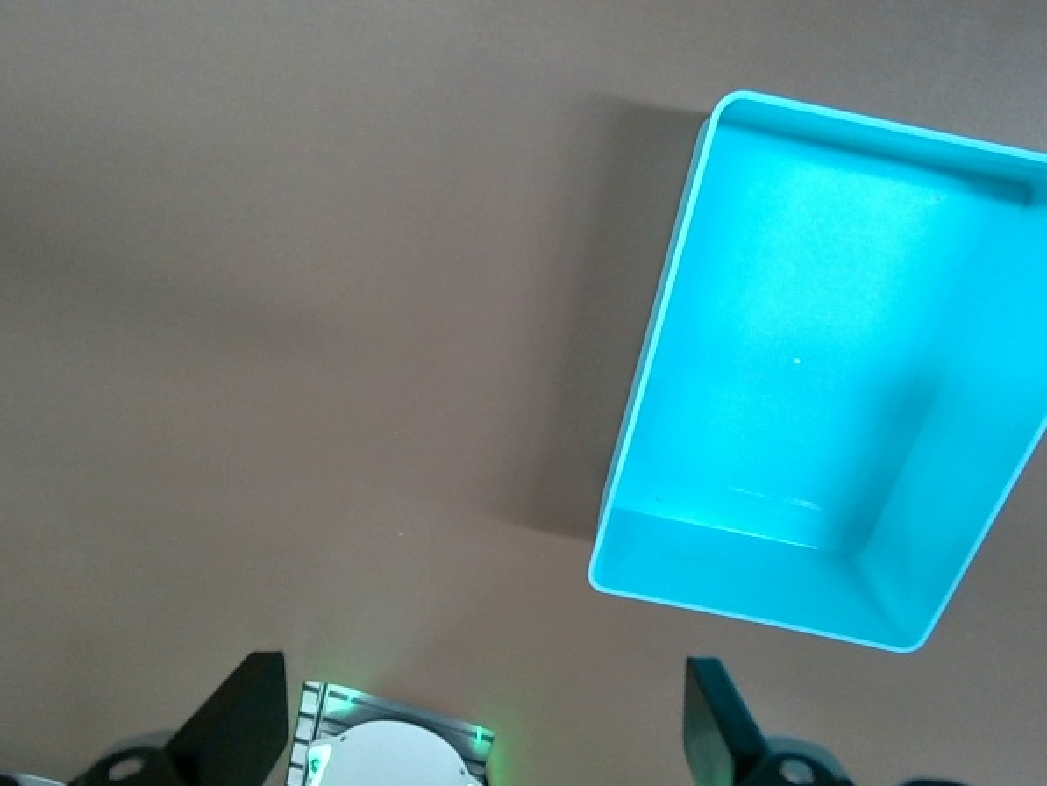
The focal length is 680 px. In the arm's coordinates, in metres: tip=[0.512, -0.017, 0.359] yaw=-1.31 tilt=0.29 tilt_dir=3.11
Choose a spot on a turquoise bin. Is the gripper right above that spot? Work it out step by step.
Turquoise bin: pixel (870, 334)
Going straight down, the gripper lands at: (560, 312)
Gap right in the image ≈ 0.224 m
Gap up in the image ≈ -0.011 m
Image right, in the arm's axes = (cos(yaw), sin(yaw)) = (cos(-1.31), sin(-1.31)) = (0.258, -0.966)
Image up, in the arm's axes = (-sin(yaw), cos(yaw)) = (0.966, 0.258)
Move = gap right · image right + gap up · image up = 0.224 · (0.258, -0.966) + (-0.011) · (0.966, 0.258) = (0.047, -0.219) m
Goal = tip + move = (0.512, -0.017) + (0.047, -0.219) = (0.559, -0.236) m
Length of the move = √(0.047² + (-0.219)²) = 0.224 m
Lined up (within 0.02 m)? 0.224 ≥ 0.02, so no
